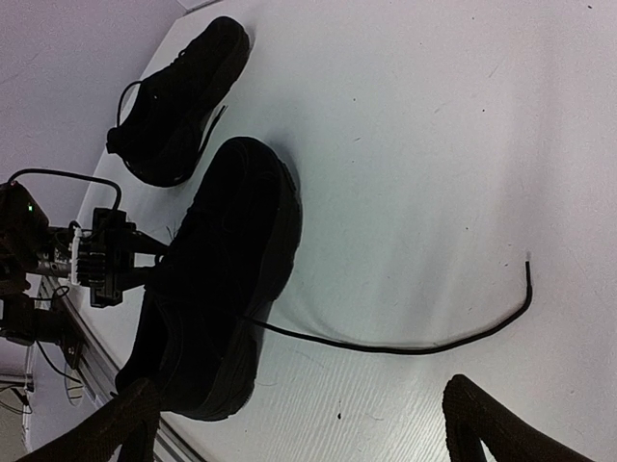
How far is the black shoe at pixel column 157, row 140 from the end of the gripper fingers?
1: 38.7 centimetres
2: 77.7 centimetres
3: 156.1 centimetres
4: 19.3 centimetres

1: 38.7 centimetres

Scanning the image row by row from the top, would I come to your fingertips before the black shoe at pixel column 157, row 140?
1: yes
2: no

2: no

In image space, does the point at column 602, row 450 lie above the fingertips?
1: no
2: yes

1: no

